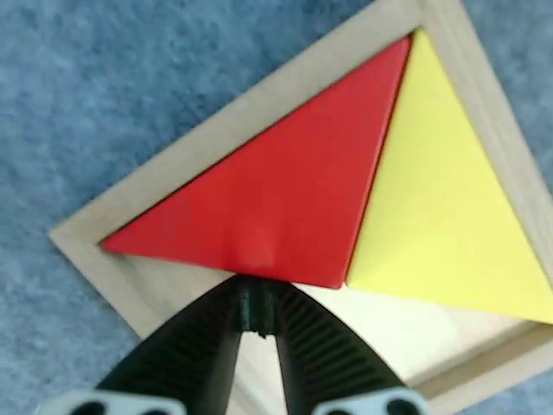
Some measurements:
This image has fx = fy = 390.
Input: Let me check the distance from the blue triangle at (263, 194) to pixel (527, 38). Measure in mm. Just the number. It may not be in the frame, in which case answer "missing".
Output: missing
Input: Tell me how far into the scene the yellow triangle at (441, 216) sits, measured from the camera. Measure in mm. Just the number. It may not be in the frame, in which case answer "missing".
Output: 105
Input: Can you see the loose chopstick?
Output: no
Input: Could you estimate how far the red triangle at (276, 207) is from the camera? Measure in mm. Just the number. It may not be in the frame, in which case answer "missing".
Output: 104
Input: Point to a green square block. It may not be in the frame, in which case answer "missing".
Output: missing
Input: What's the 3D distance pixel (109, 111) to pixel (416, 235)? Measure in mm. Just the number.
Output: 90
